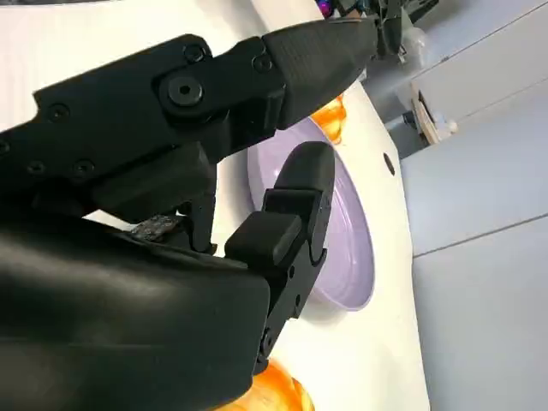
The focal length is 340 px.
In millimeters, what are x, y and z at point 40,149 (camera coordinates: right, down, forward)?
(-40, -10, 57)

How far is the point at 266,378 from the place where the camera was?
0.180 meters

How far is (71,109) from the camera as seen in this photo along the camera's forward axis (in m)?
0.058

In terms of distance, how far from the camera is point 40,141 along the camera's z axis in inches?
2.25

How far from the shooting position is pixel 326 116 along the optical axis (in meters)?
0.437

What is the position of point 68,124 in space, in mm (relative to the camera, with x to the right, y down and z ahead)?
(-36, -15, 58)

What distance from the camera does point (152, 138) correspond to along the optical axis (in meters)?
0.061

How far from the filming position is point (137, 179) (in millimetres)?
63

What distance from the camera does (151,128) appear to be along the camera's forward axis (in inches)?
2.40

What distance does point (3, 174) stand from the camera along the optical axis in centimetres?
5.6

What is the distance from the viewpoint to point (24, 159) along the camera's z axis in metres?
0.057

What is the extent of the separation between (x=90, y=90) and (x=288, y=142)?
0.293 metres

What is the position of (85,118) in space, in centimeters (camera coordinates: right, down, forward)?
(-3.3, -1.6, 5.9)
